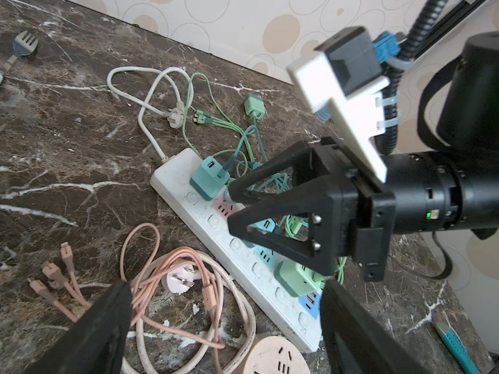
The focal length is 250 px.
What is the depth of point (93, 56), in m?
0.426
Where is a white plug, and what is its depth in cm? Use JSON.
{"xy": [177, 281], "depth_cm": 28.1}
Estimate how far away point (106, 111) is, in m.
0.379
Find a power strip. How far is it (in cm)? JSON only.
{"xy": [248, 263], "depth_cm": 32.4}
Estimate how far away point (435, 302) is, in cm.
52.4
